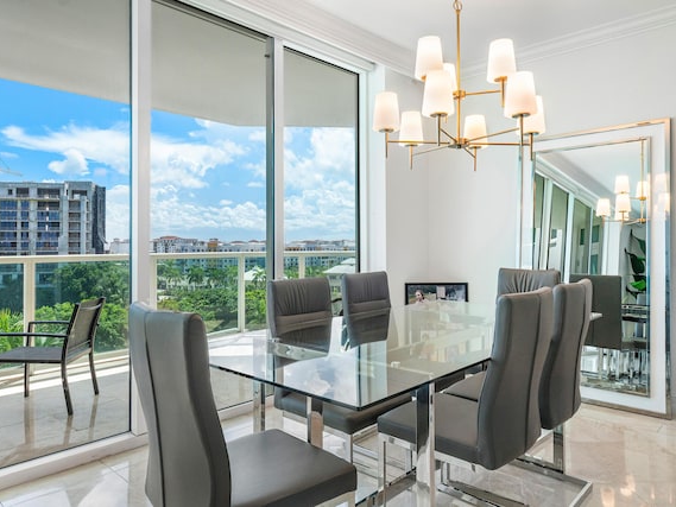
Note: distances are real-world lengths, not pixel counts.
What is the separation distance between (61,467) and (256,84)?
271cm

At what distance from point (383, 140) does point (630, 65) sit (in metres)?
1.96

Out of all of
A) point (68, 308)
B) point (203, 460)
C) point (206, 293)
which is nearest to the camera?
point (203, 460)

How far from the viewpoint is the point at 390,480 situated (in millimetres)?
2459

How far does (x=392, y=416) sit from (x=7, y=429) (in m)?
1.98

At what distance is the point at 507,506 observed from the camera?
2.17m

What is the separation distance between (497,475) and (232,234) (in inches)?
87.1

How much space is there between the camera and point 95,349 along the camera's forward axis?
284cm

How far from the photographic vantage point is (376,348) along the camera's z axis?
2.23m

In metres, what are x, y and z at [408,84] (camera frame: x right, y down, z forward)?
(0.66, -1.58, 4.57)

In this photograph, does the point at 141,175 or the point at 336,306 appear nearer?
the point at 141,175

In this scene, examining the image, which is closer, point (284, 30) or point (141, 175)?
point (141, 175)

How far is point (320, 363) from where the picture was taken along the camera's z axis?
77.6 inches

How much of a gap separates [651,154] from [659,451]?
202 cm

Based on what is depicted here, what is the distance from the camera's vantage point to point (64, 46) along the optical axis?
8.60 ft

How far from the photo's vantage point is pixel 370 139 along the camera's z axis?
14.6 ft

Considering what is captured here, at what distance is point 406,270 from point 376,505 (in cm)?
270

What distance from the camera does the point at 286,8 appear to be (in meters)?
3.35

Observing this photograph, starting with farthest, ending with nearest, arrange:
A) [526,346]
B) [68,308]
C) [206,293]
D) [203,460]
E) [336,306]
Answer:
[336,306], [206,293], [68,308], [526,346], [203,460]

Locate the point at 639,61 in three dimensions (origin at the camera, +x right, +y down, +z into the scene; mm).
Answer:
(2225, -1419, 3605)

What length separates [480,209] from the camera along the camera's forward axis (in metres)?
4.46

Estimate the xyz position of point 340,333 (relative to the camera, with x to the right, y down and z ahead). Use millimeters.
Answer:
(12, 424, 2588)
